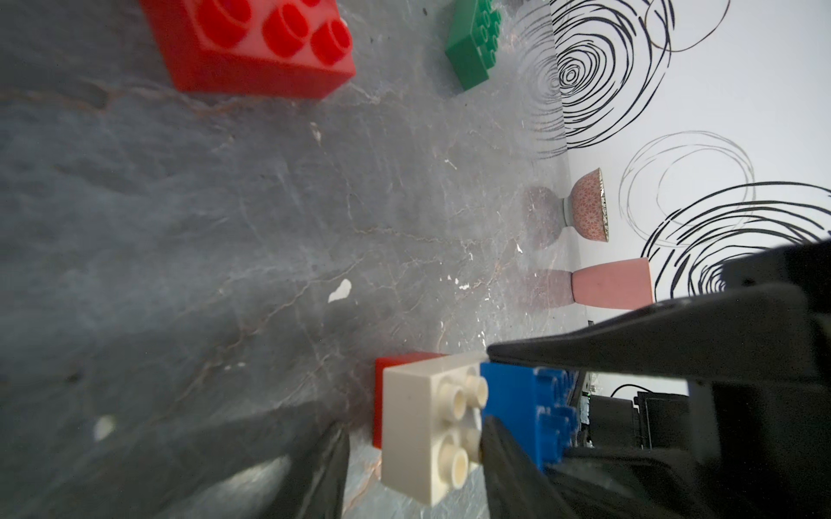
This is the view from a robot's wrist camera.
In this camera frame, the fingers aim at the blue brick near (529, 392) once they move up.
